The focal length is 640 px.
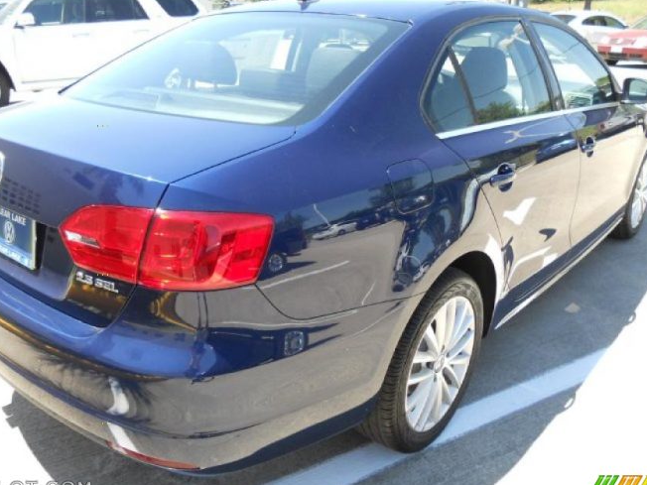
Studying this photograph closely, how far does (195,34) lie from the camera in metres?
2.99

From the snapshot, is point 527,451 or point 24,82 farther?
point 24,82

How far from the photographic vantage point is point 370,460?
8.50ft

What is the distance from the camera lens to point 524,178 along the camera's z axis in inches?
112

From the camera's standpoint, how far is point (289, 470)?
8.25ft

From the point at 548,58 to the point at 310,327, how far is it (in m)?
2.25

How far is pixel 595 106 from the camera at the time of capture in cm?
374

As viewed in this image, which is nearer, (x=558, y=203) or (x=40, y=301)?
(x=40, y=301)

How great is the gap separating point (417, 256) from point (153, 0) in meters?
9.58

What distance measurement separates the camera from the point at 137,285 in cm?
174

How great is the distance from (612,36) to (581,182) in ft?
55.4

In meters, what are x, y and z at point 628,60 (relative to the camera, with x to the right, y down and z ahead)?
(8.42, -5.05, 18.00)

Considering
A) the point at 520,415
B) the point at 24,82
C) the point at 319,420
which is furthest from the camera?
the point at 24,82

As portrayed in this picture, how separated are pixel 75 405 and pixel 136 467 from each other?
744 millimetres

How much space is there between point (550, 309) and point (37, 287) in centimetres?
299

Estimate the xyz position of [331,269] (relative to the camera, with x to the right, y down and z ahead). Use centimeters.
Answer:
(2, 8, 193)

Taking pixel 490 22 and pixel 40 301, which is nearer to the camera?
pixel 40 301

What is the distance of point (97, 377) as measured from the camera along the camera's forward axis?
1.77 meters

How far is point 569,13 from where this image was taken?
63.7ft

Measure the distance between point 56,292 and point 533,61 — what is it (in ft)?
8.21

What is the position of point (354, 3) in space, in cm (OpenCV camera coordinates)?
(14, -110, 293)

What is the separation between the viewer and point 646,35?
1765 centimetres

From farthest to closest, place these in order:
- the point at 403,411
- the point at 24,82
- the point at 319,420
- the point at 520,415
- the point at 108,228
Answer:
the point at 24,82, the point at 520,415, the point at 403,411, the point at 319,420, the point at 108,228
